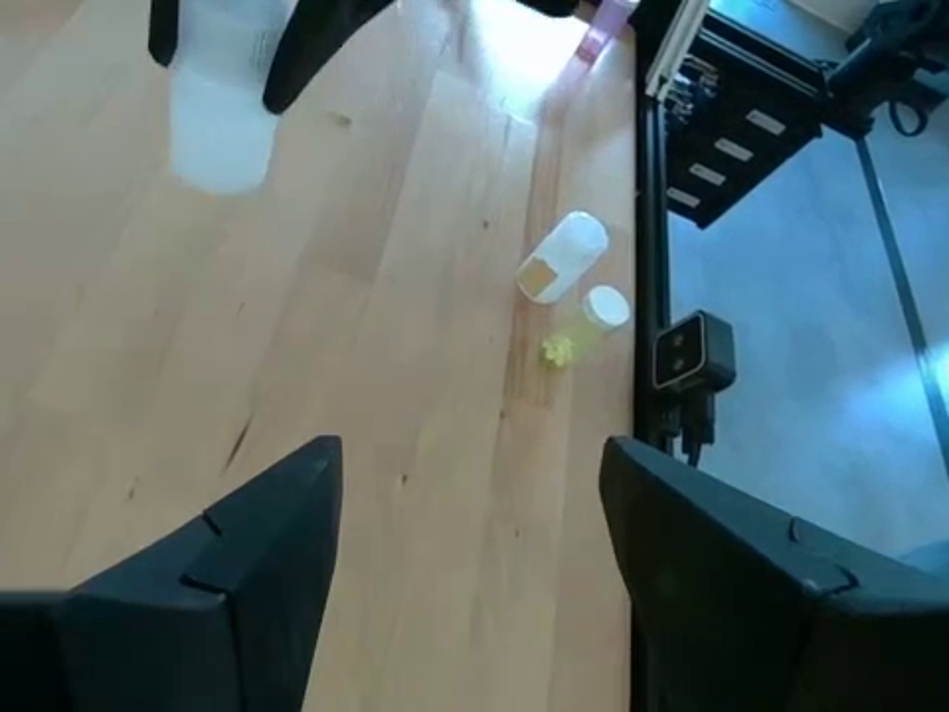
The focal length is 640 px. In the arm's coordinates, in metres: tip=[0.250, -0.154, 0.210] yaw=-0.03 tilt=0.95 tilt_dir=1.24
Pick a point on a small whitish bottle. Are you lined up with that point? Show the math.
Small whitish bottle: at (570, 250)
Where the gripper would land if lowered vertically: (241, 640)
Error right in the picture ~ 0.155 m
Error up in the picture ~ 0.222 m
Picture right, in the arm's axes = (cos(yaw), sin(yaw)) = (cos(-0.03), sin(-0.03)) = (1.000, -0.030)
Picture up, in the arm's axes = (-sin(yaw), cos(yaw)) = (0.030, 1.000)
Move = error right * picture right + error up * picture up = 0.155 * (1.000, -0.030) + 0.222 * (0.030, 1.000) = (0.162, 0.217) m
New position = tip + move = (0.250, -0.154) + (0.162, 0.217) = (0.412, 0.063) m
Distance to move = sqrt(0.162**2 + 0.217**2) = 0.271 m
Lined up (within 0.02 m)? 0.271 >= 0.02, so no
